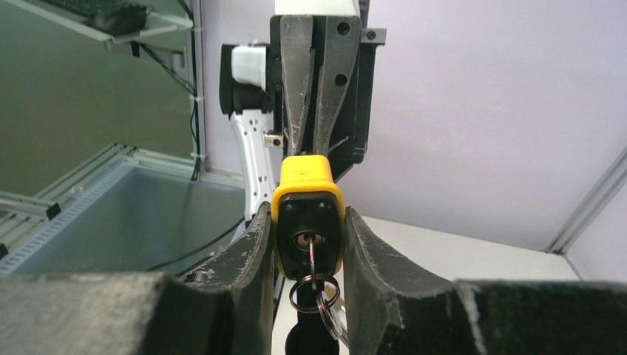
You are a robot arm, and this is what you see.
Q: What depth does the camera see point (239, 189) at? Give it in mm. Roughly is fine.
A: About 844 mm.
Q: What depth does the camera see point (223, 168) at? Give it in mm. Roughly is fine.
A: About 886 mm.
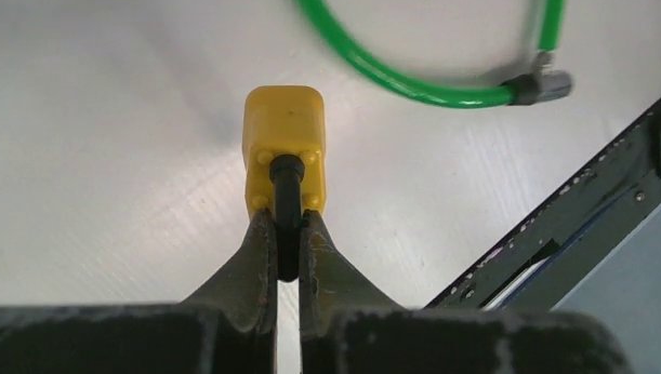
Q: What depth does the camera see point (530, 208) at? Give it in mm. Roughly is fine.
A: About 398 mm.
Q: What depth does the camera see point (199, 110) at? Give it in mm. Roughly is fine.
A: About 228 mm.
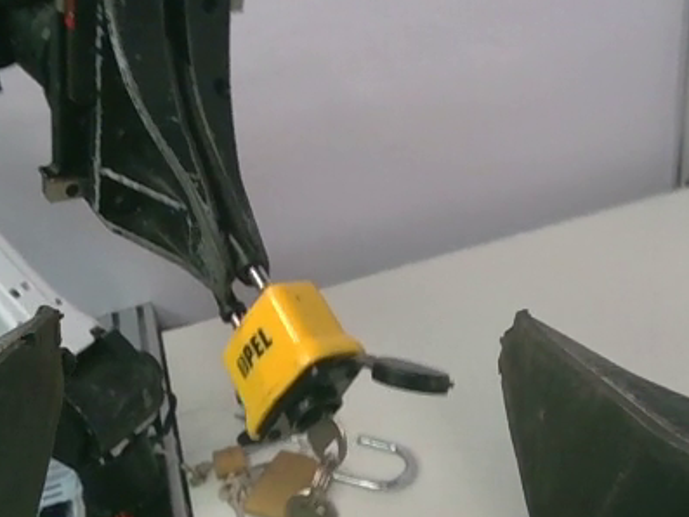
Q: What depth does the camera see point (457, 514) at? Give it in mm. Roughly is fine.
A: About 569 mm.
Q: What depth does the camera see point (174, 118) at? Give it in mm. Roughly is fine.
A: About 276 mm.
